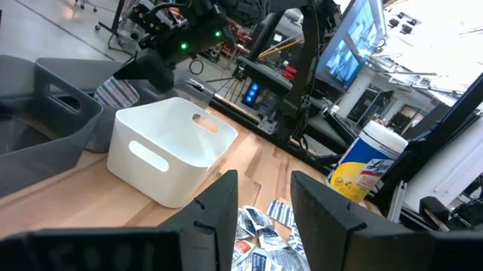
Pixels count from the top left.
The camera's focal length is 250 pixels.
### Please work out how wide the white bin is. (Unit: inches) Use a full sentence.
Edge to edge, the white bin spans 5.2 inches.

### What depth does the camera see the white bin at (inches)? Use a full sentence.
Looking through the camera, the white bin is about 11.5 inches away.

